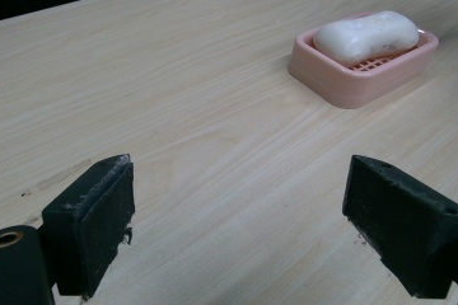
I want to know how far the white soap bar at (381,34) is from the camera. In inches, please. About 9.3 inches from the camera.
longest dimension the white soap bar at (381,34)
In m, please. 0.092 meters, roughly.
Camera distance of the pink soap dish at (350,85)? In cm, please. Roughly 22.7 centimeters from the viewpoint.
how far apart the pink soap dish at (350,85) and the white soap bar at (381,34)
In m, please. Roughly 0.056 meters in a straight line.
